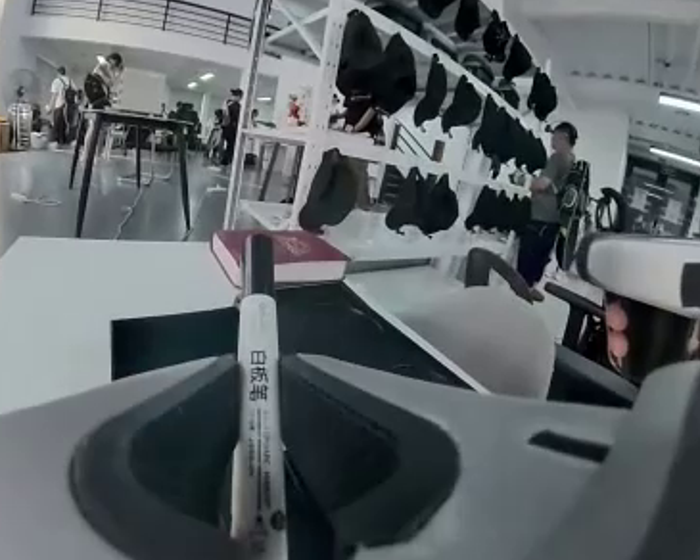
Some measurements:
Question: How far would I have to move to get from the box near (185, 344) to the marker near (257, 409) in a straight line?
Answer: 18.3 cm

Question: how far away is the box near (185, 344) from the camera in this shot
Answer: 24.3 cm

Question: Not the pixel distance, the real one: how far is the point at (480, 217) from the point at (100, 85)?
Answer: 376.0 cm

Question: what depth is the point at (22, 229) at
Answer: 90.9 cm

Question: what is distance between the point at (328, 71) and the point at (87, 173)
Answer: 131.5 cm

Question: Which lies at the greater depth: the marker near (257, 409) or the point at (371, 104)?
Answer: the point at (371, 104)

